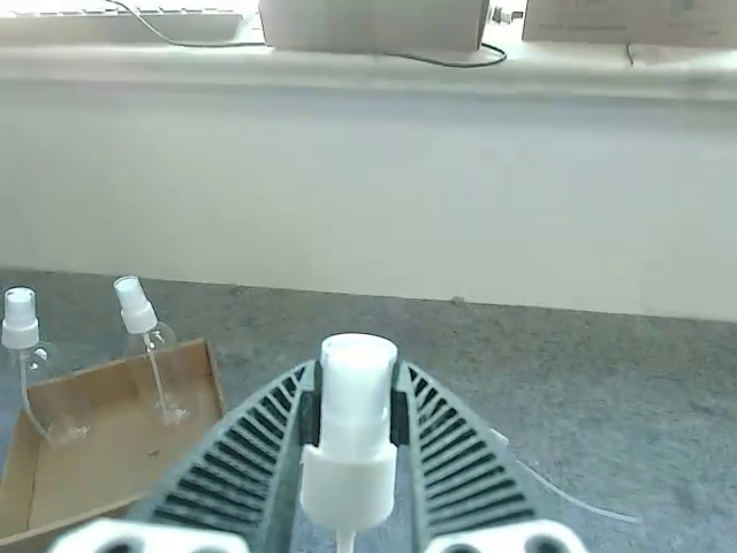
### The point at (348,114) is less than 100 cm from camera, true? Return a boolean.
True

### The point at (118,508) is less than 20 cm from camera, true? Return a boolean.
False

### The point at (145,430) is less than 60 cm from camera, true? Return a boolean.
True

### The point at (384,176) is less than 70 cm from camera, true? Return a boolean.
True

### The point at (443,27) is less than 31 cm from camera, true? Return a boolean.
False

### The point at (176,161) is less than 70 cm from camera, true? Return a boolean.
True

